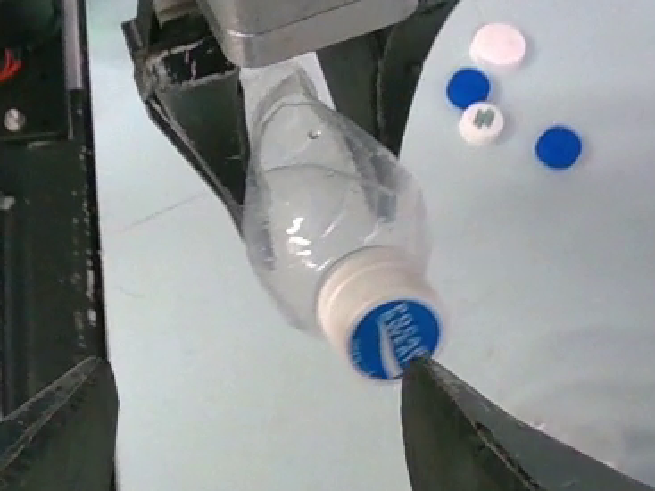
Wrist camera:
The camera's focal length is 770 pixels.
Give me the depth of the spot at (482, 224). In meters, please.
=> 0.543
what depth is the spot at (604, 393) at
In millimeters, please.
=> 502
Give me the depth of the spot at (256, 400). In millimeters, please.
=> 476
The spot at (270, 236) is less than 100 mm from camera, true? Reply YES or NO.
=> NO
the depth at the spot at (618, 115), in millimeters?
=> 592
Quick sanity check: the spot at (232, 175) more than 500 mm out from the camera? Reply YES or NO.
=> NO
